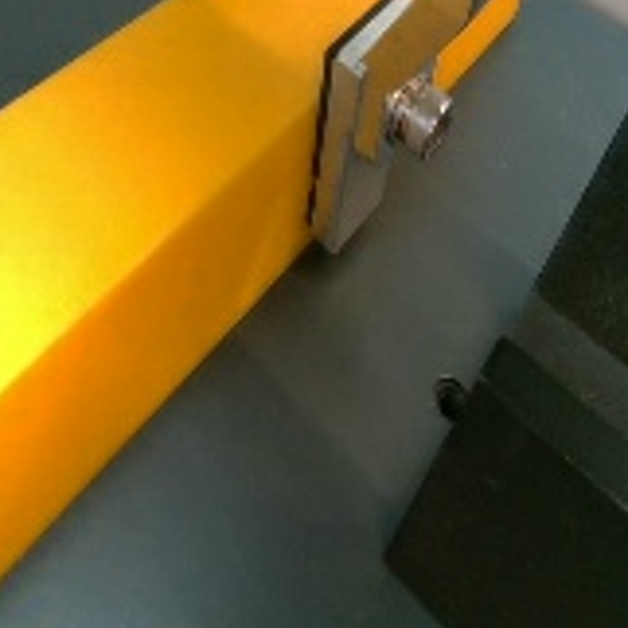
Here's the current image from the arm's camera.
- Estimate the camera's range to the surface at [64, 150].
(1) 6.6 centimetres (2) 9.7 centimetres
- 2
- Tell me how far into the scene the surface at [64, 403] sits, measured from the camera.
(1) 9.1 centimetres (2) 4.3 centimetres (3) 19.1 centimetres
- 1
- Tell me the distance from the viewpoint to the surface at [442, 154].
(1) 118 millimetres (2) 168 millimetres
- 2
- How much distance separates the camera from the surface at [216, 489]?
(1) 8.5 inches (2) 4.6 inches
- 2
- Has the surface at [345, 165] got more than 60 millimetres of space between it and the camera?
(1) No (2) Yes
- 2
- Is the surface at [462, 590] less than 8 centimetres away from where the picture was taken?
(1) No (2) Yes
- 1
